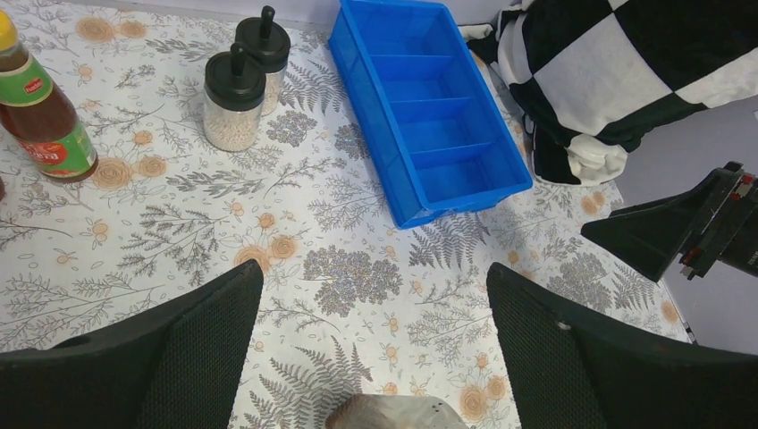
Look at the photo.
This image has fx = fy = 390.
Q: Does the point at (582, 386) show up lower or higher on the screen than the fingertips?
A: lower
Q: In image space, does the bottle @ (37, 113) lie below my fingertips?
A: no
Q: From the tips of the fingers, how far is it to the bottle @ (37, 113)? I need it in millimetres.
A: 335
